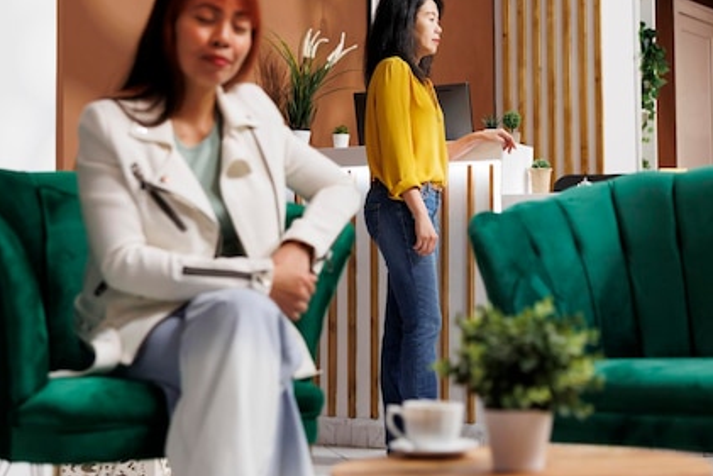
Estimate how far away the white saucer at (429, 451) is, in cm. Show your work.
Opposite edges: (387, 449), (476, 448)
Real size ≈ 12.9 cm
Size in the image = √((476 - 387)² + (449 - 448)²) = 89 px
Focal length ≈ 1310 px
Distance = focal length · real size / size in the image = 1310 · 12.9 / 89 = 189.9 cm
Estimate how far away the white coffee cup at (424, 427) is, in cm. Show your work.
Opposite edges: (385, 423), (463, 423)
Real size ≈ 11.3 cm
Size in the image = 463 - 385 = 78 px
Distance = focal length · real size / size in the image = 1310 · 11.3 / 78 = 189.8 cm
